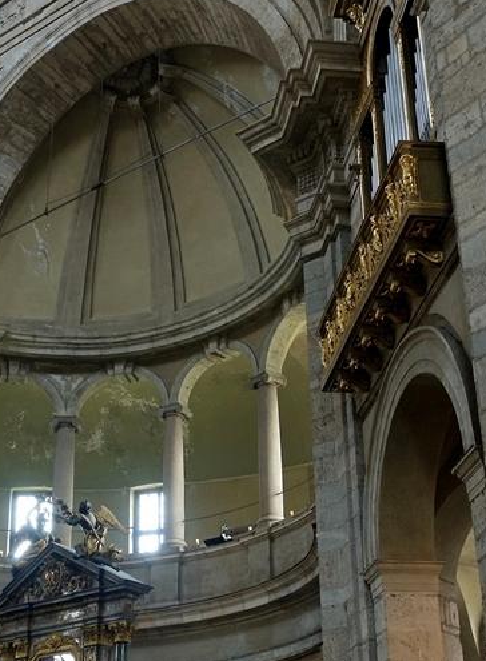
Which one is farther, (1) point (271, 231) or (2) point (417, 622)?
(1) point (271, 231)

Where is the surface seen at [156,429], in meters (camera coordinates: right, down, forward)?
(-1.73, 1.99, 22.23)

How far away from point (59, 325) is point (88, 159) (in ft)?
10.4

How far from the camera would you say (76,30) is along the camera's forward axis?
60.3ft

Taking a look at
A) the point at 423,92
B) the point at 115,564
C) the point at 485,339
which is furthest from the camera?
the point at 115,564

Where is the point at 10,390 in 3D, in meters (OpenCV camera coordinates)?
(-4.67, 1.21, 22.07)

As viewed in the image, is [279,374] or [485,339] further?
[279,374]

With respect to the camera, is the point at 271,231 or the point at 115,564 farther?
the point at 271,231

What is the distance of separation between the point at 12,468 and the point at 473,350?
16926 millimetres

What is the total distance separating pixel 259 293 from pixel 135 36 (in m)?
4.73

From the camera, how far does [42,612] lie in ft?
51.4

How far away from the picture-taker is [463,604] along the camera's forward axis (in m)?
13.6

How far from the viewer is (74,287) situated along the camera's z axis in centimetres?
2107

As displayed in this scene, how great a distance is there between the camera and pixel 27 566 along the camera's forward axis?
629 inches

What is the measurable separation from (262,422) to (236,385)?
348cm

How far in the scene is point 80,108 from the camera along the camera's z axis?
67.7 ft

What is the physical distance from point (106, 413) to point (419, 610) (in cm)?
1274

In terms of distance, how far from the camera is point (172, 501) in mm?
18648

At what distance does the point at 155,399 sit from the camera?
21783mm

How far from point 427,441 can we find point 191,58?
11.4 meters

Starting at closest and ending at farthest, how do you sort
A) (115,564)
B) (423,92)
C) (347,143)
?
1. (423,92)
2. (347,143)
3. (115,564)

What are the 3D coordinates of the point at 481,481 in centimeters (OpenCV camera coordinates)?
(159, 101, 748)

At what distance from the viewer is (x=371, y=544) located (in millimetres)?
10531
